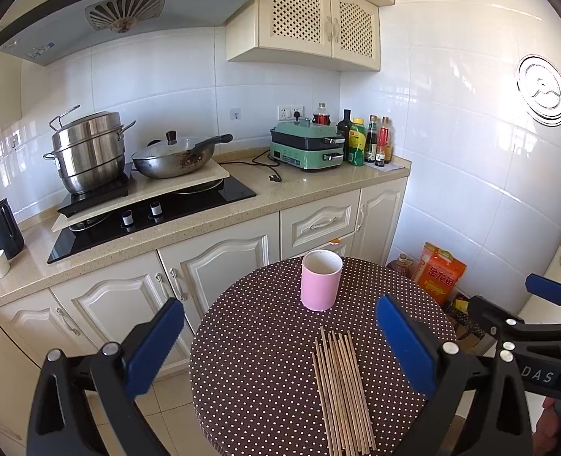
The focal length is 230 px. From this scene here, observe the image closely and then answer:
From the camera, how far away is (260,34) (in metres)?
0.650

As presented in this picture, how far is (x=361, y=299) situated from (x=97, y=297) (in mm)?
746

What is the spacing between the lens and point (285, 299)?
1.660ft

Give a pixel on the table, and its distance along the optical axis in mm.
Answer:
[240,396], 313 mm

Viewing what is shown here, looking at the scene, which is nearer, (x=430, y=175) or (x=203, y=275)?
(x=203, y=275)

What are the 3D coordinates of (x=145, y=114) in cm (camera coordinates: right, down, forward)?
(-60.6, -51.3, 83.3)

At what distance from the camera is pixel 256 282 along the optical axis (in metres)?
0.555

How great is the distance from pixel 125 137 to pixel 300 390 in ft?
3.671

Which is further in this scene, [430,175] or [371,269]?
[430,175]

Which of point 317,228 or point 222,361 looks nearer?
point 222,361

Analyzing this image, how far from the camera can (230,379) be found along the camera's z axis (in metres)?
0.340

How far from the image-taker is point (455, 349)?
0.196 ft

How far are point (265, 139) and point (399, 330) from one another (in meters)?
1.258

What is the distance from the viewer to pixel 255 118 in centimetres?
112.7

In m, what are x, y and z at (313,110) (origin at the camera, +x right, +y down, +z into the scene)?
(0.197, -0.705, 1.273)

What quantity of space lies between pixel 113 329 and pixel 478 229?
1.554m

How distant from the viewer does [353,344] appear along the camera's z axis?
39.8cm

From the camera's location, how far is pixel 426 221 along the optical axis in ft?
3.523
